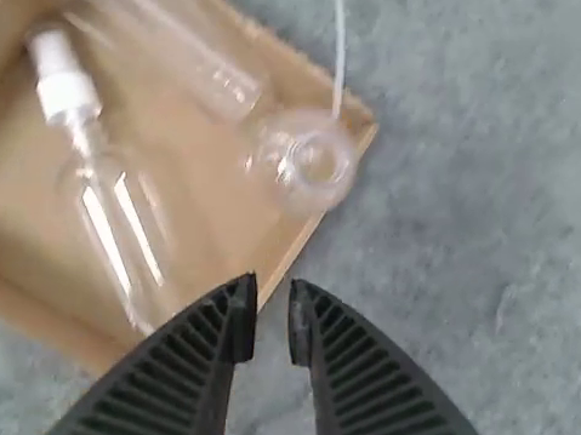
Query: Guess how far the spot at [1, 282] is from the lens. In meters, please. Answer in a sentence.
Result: The spot at [1, 282] lies at roughly 0.258 m from the camera.
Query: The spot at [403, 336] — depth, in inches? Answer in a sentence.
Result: The distance between the lens and the spot at [403, 336] is 12.0 in.
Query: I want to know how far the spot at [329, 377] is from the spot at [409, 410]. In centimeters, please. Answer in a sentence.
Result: Measured in 3D, the distance from the spot at [329, 377] to the spot at [409, 410] is 1.5 cm.
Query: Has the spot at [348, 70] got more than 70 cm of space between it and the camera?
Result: nope
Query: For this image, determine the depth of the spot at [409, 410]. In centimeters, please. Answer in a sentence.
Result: The spot at [409, 410] lies at roughly 9.0 cm from the camera.
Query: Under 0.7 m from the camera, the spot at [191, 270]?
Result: yep
